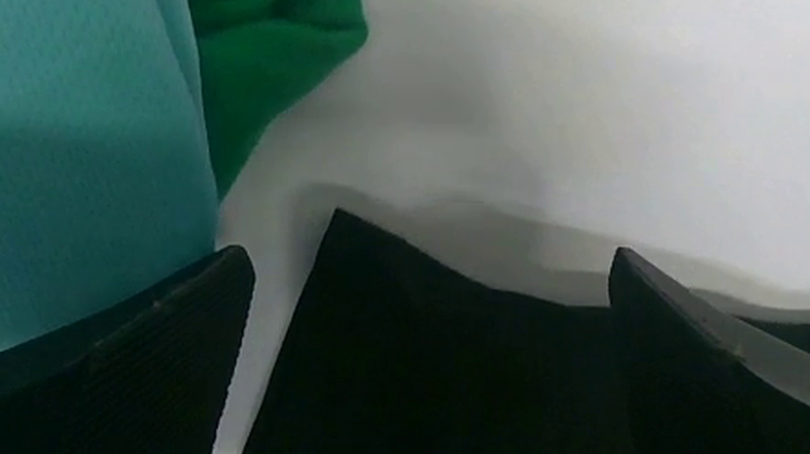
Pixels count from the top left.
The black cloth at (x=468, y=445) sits 2.7 in from the gripper's fingertips.
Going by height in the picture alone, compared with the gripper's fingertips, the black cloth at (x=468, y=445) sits lower.
